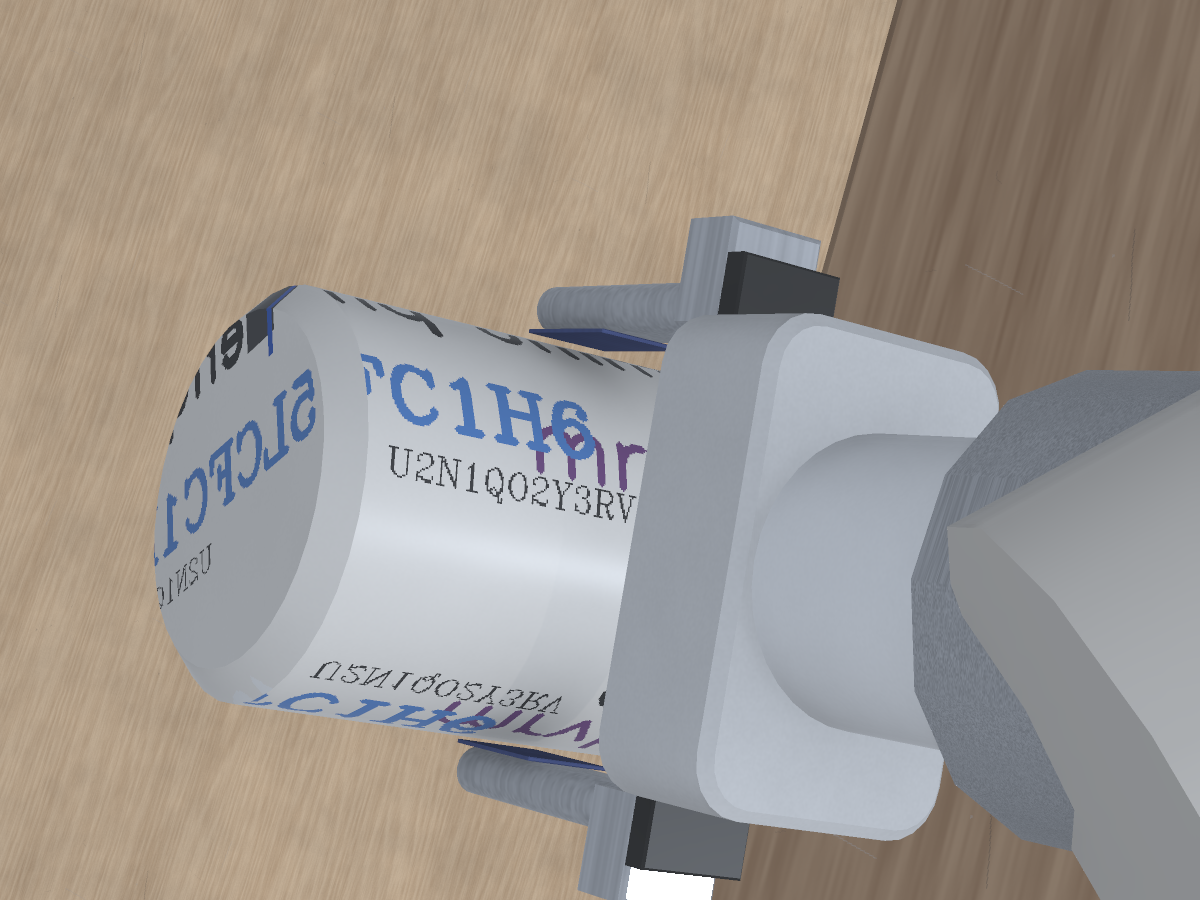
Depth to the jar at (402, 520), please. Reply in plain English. The depth of the jar at (402, 520) is 47.7 cm.
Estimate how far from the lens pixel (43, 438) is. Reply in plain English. Pixel (43, 438) sits 165.6 cm from the camera.
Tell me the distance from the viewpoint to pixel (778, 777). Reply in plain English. The estimated depth of pixel (778, 777) from the camera is 43.0 cm.
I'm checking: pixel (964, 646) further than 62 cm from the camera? Nope
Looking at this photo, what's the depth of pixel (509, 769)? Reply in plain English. The estimated depth of pixel (509, 769) from the camera is 50.3 cm.
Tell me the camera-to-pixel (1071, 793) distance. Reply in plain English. Pixel (1071, 793) is at a depth of 35.2 cm.
